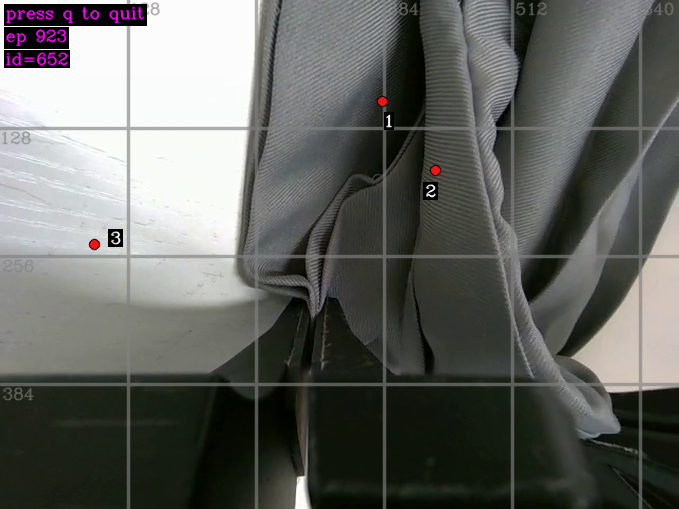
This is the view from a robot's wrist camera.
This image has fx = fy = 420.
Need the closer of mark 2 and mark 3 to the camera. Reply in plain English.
Mark 3 is closer.

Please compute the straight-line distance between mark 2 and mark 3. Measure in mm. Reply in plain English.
~94 mm

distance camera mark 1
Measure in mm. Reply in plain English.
Roughly 127 mm from the viewpoint.

